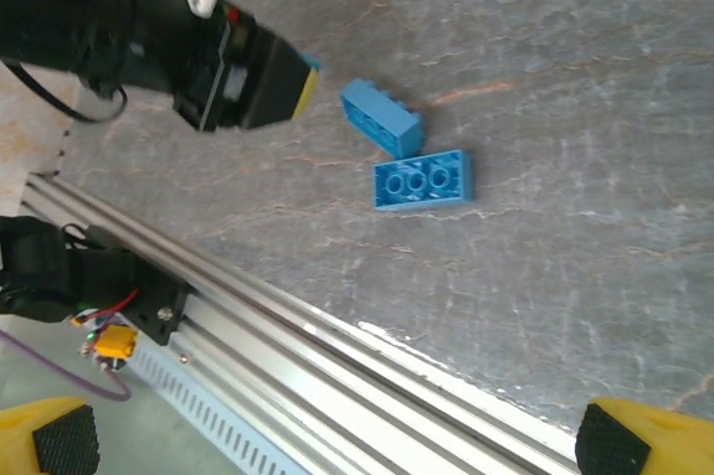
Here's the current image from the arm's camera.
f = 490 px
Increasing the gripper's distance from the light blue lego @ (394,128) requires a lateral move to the left.
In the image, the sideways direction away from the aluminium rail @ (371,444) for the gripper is left.
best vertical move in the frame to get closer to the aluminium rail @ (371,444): down
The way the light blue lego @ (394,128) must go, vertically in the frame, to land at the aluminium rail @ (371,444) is down.
